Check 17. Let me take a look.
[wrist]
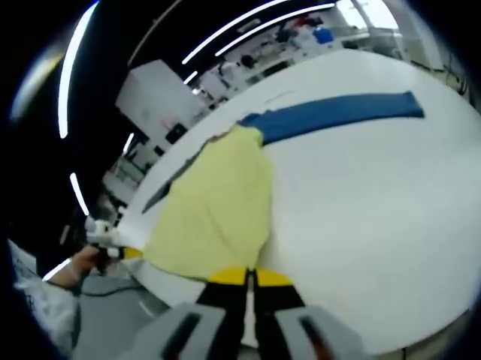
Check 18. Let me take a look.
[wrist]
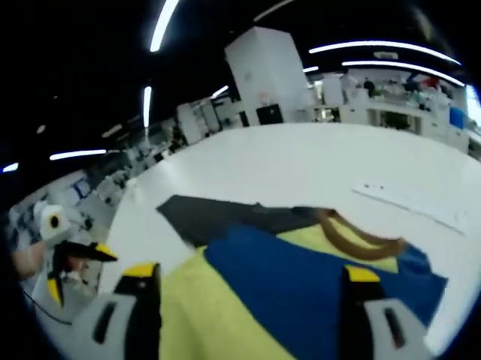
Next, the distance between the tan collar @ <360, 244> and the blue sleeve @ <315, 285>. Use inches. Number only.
3.1

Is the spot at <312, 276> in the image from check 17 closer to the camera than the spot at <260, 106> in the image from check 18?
Yes.

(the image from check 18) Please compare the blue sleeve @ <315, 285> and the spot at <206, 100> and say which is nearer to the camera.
blue sleeve @ <315, 285>

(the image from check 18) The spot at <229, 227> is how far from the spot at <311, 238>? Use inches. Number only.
5.4

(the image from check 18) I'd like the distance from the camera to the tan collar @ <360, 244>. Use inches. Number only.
6.0

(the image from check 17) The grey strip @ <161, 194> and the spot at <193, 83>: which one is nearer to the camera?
grey strip @ <161, 194>

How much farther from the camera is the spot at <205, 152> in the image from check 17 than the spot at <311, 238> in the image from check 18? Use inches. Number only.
10.5

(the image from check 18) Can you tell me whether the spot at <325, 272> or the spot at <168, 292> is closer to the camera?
spot at <325, 272>

